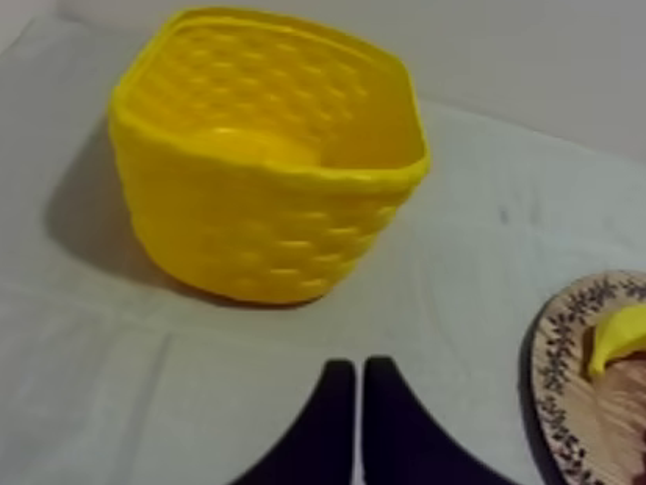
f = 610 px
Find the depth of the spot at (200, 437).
30.6 centimeters
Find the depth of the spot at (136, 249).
40.0 centimeters
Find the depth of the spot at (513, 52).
64.6 centimeters
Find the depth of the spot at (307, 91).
51.6 centimeters
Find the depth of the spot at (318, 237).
34.1 centimeters
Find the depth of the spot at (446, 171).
57.4 centimeters
